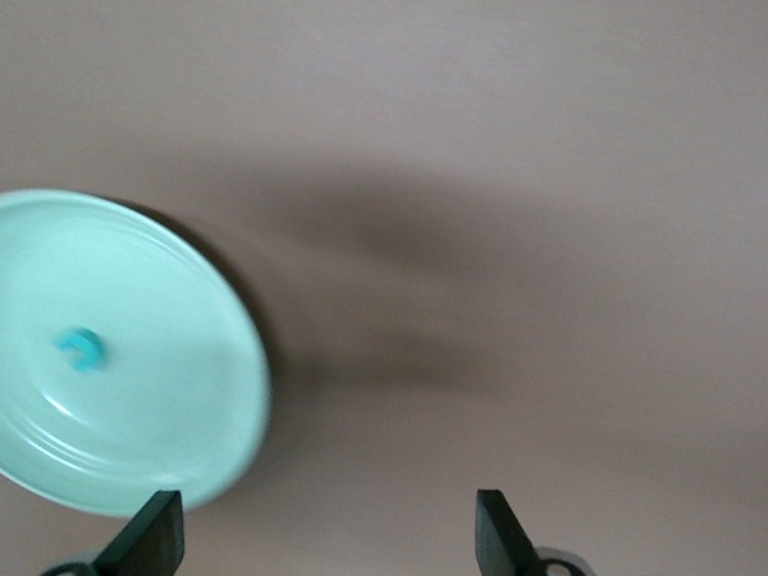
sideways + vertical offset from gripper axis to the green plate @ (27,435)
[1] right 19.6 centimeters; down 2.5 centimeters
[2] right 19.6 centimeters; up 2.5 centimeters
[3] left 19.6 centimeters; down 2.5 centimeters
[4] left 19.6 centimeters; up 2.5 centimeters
3
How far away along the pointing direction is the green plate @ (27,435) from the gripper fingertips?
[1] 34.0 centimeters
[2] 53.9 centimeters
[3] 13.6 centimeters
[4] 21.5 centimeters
3
